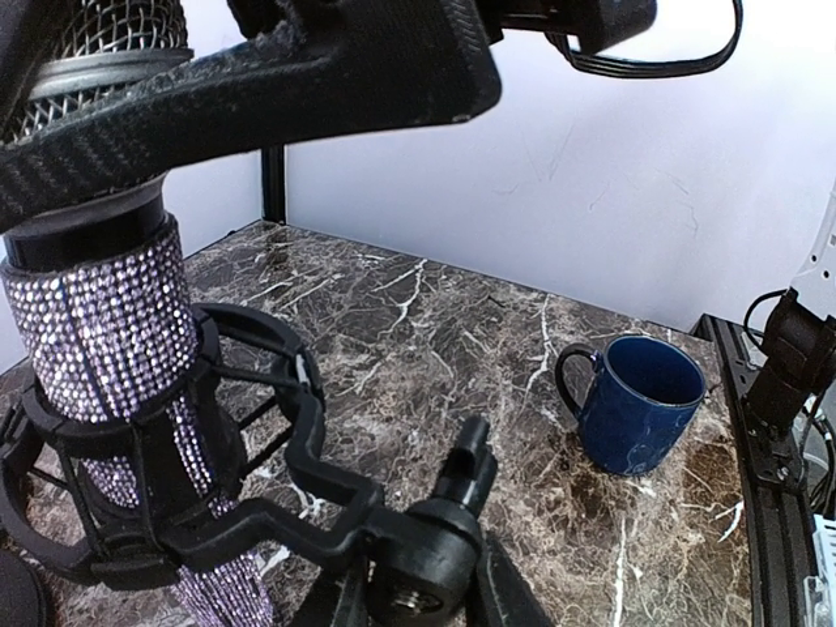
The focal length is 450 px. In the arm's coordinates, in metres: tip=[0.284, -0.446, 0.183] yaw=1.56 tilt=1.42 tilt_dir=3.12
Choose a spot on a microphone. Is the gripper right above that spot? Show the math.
Microphone: at (94, 274)
Where the gripper would land: (418, 553)
Gap right in the image ≈ -0.059 m
Gap up in the image ≈ 0.005 m
Image right, in the arm's axes = (cos(yaw), sin(yaw)) = (cos(1.56), sin(1.56)) = (0.011, 1.000)
Image up, in the arm's axes = (-sin(yaw), cos(yaw)) = (-1.000, 0.011)
Move = gap right × image right + gap up × image up = -0.059 × (0.011, 1.000) + 0.005 × (-1.000, 0.011) = (-0.006, -0.059) m
Target = tip + move = (0.284, -0.446) + (-0.006, -0.059) = (0.278, -0.505) m
Distance to move = √((-0.006)² + (-0.059)²) = 0.059 m
Lined up (within 0.02 m)? 0.059 ≥ 0.02, so no
